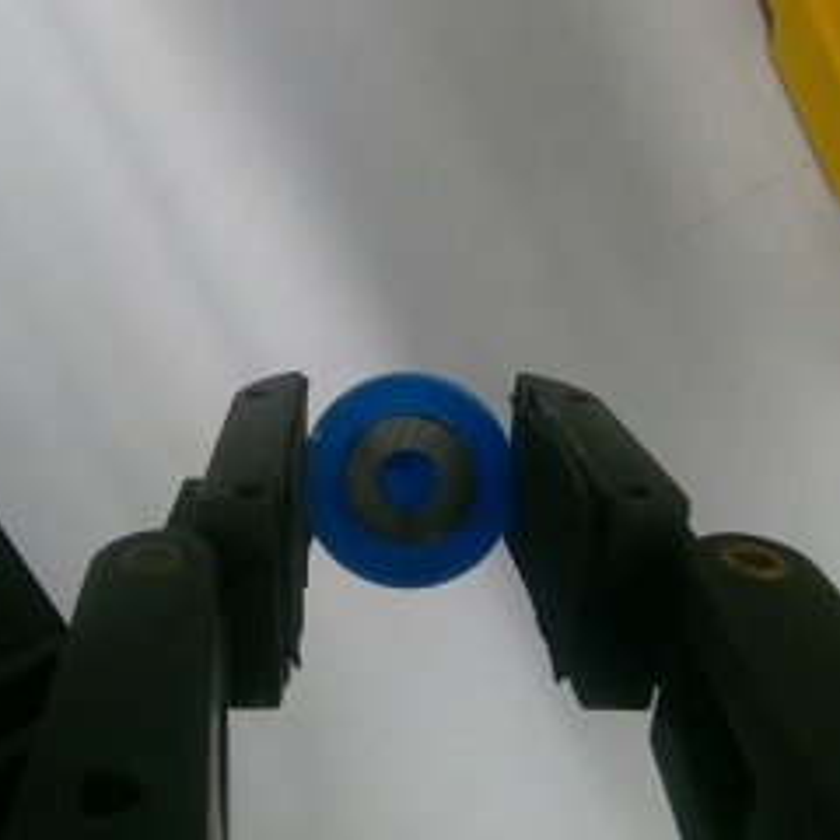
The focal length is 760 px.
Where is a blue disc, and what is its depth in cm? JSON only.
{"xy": [404, 565], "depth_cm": 8.9}
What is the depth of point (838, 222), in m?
0.237
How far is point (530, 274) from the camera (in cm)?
23.5
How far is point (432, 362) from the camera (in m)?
0.238
